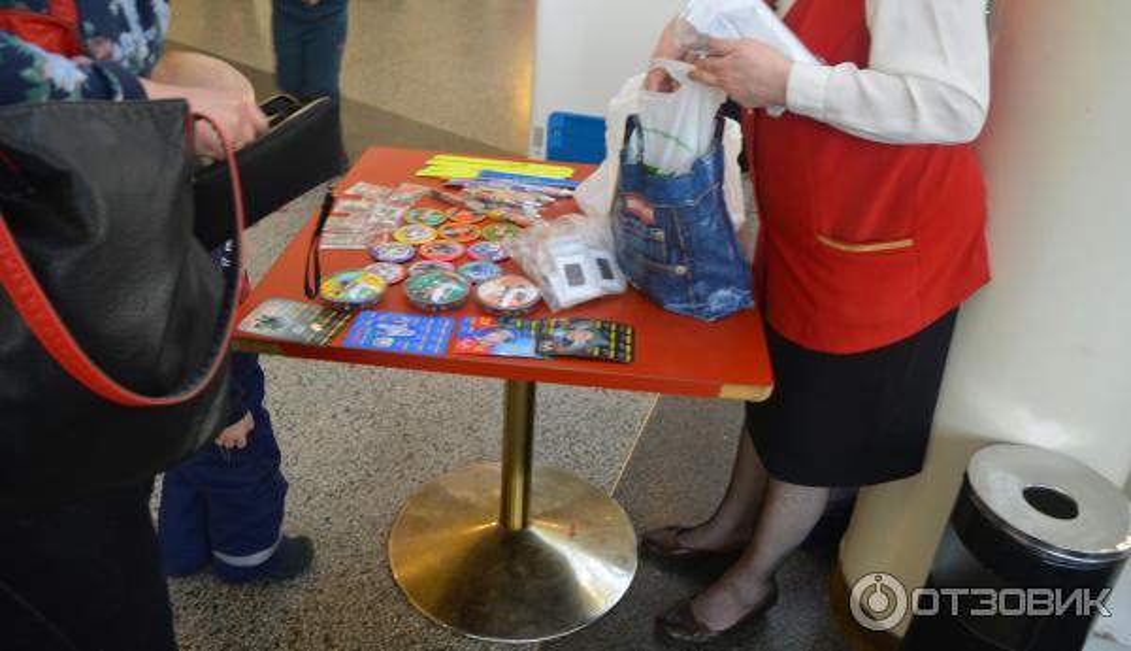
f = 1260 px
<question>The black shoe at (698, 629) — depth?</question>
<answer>Roughly 215.0 centimeters.</answer>
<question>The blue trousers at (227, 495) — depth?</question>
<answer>Roughly 205.3 centimeters.</answer>
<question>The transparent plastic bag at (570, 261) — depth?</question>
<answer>Roughly 183.3 centimeters.</answer>
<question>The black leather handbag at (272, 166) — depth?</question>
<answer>Roughly 147.6 centimeters.</answer>
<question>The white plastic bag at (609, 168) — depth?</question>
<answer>Roughly 198.2 centimeters.</answer>
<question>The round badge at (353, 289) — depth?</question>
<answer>Roughly 175.3 centimeters.</answer>
